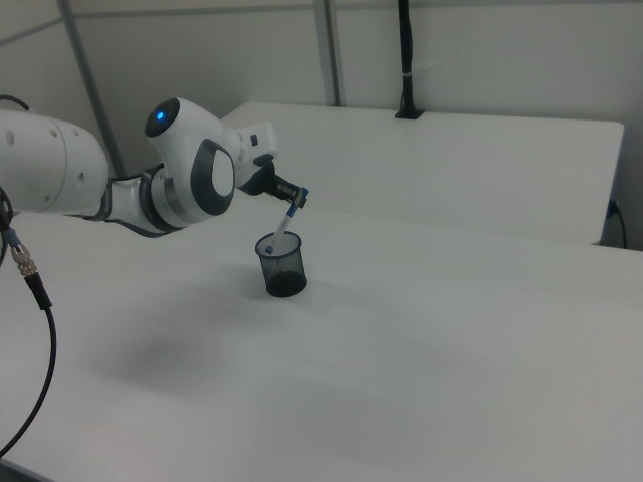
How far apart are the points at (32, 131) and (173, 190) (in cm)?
25.4
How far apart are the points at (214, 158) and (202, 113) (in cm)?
7.6
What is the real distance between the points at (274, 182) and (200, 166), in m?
0.203
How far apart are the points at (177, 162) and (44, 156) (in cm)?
24.4
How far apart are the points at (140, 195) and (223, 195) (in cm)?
12.7
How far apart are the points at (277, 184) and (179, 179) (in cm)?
23.1
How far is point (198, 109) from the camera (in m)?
0.903
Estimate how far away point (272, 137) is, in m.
0.972
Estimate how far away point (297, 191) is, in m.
1.061
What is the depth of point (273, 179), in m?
1.046
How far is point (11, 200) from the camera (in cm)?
63.3
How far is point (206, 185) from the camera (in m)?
0.865
